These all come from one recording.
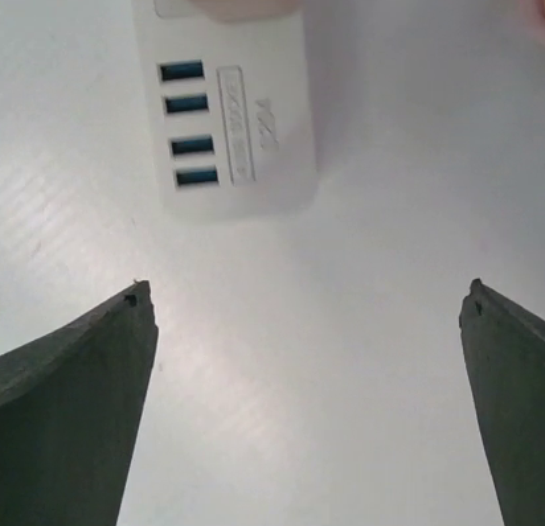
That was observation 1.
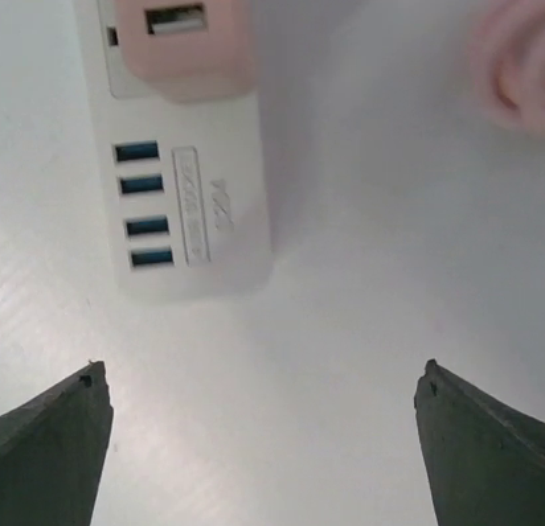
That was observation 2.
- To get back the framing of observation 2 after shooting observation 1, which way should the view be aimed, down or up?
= up
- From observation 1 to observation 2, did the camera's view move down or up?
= up
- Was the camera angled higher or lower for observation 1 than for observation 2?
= lower
